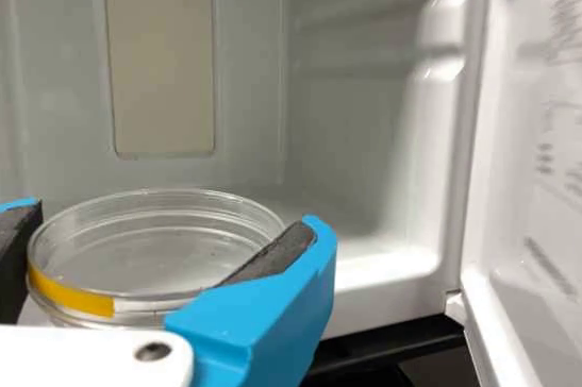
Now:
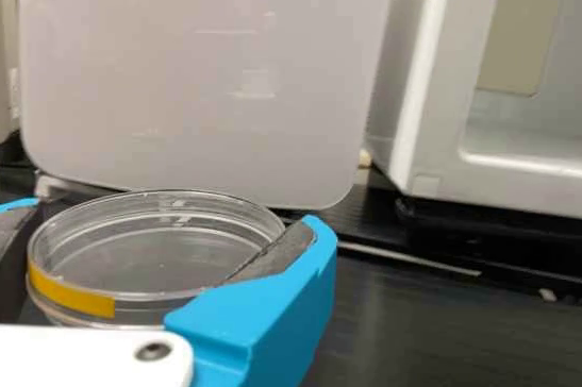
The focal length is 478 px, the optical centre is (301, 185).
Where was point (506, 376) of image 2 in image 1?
out of view
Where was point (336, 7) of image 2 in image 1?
out of view
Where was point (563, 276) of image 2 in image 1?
out of view
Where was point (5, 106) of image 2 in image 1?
out of view
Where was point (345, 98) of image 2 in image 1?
out of view
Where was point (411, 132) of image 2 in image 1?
out of view
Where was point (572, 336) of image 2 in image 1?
out of view
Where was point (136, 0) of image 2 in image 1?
out of view
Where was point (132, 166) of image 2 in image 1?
out of view
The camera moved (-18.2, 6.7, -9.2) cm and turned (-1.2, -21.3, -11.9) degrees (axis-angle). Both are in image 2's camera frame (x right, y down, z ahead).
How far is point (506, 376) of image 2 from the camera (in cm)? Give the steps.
Same point in image 1: out of view, so can't triangulate
Estimated depth ~ 22.7 cm
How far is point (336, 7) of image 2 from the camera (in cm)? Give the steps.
Same point in image 1: out of view, so can't triangulate
Estimated depth ~ 33.6 cm
